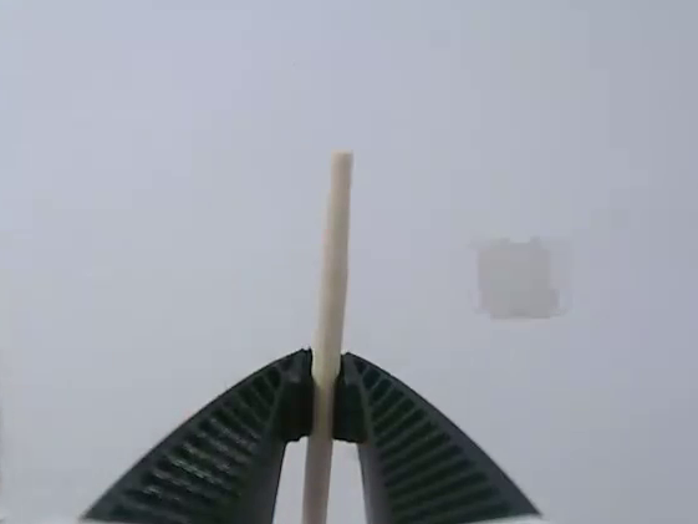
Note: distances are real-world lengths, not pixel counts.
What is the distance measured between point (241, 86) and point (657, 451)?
0.458 meters

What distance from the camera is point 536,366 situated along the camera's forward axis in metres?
0.442

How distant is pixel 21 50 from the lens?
57.9 cm

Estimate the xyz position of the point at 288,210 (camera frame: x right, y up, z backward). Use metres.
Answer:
(-0.054, 0.045, -0.499)

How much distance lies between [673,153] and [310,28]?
1.041ft

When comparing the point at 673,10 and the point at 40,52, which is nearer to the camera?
the point at 673,10

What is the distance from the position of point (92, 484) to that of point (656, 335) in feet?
1.707

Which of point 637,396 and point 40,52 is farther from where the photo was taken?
point 40,52

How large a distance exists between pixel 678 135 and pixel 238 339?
399 millimetres

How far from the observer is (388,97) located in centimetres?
47.4

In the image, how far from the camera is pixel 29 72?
0.577 m

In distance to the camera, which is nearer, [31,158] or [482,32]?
[482,32]

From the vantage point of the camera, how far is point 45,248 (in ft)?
1.872

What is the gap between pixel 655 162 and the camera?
1.402 ft

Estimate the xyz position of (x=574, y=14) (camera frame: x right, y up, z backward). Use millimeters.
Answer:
(179, 197, -440)

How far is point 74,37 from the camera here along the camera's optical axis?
56.3 centimetres

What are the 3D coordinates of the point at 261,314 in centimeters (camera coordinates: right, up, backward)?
(-7.8, -4.7, -50.4)

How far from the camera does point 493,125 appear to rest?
1.478 feet

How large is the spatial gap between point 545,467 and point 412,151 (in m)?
0.275

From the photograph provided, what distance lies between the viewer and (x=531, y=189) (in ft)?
1.469

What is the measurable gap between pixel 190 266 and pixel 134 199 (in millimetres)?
88
